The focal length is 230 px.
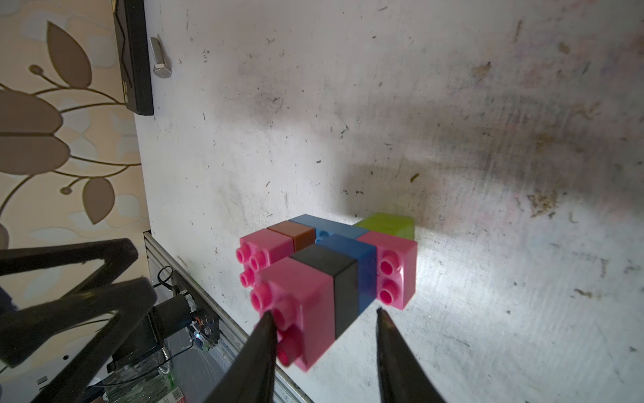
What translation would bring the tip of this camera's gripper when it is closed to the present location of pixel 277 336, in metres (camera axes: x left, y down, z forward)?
(0.022, 0.005, 0.001)

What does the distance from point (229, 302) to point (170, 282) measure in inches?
10.40

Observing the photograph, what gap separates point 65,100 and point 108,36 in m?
0.158

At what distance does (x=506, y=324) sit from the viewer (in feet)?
0.477

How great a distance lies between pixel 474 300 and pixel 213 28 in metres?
0.369

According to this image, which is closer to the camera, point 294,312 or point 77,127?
point 294,312

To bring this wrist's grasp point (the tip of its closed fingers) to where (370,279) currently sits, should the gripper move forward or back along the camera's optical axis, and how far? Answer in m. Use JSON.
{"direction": "forward", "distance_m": 0.027}

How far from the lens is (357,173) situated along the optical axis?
0.624 feet

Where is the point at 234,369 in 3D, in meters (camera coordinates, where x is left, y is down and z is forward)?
(0.029, 0.049, 0.069)

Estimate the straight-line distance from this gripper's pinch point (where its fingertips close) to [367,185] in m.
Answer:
0.114

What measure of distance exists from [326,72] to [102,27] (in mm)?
616

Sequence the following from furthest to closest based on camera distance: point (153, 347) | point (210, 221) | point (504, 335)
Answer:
point (153, 347), point (210, 221), point (504, 335)

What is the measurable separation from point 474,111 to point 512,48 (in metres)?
0.032

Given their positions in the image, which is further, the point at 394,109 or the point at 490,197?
the point at 394,109

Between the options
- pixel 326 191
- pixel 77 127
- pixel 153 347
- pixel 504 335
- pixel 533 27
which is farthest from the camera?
pixel 77 127

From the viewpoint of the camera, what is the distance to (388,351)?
0.076 metres

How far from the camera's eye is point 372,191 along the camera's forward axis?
0.185 m

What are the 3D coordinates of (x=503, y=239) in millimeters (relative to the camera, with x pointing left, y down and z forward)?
(-108, 25, 138)

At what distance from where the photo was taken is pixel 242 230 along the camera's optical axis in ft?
1.017

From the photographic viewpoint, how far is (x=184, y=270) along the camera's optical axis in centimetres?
47.7

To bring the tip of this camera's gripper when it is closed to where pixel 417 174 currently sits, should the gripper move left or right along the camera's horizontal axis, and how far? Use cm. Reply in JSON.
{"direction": "right", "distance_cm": 6.4}

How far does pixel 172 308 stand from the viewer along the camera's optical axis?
441 millimetres

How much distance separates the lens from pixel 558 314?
129 mm

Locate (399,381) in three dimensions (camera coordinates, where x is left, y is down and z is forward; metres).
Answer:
(-0.021, 0.050, 0.065)

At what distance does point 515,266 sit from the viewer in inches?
5.41

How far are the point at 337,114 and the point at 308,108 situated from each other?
33 mm

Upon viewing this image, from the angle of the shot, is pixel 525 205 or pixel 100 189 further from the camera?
pixel 100 189
